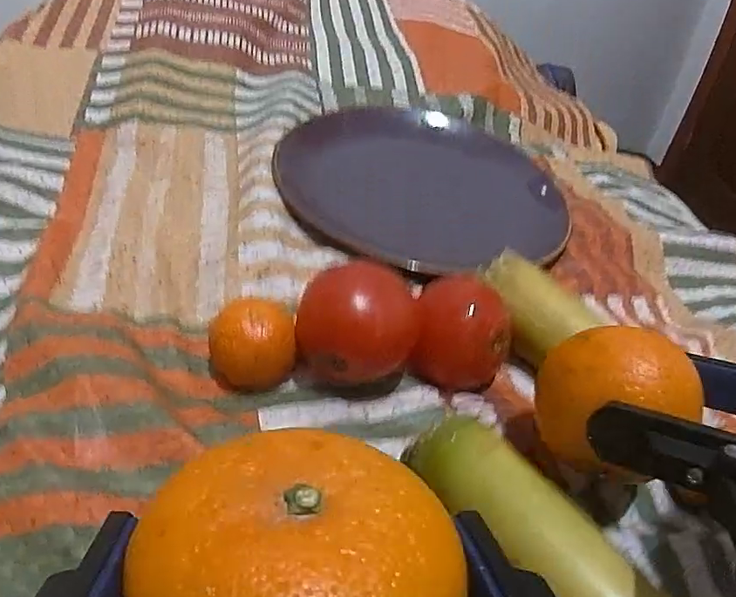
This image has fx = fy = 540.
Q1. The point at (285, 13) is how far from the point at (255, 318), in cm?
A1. about 44.7 cm

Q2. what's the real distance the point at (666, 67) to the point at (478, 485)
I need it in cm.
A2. about 233.0 cm

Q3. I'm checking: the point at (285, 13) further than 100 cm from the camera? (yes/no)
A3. no

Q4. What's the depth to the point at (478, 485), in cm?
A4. about 16.2 cm

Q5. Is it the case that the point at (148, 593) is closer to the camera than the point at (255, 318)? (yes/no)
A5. yes

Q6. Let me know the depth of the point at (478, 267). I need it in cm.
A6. about 29.2 cm

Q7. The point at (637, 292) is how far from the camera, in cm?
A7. about 31.6 cm

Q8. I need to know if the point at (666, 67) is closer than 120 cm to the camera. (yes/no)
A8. no

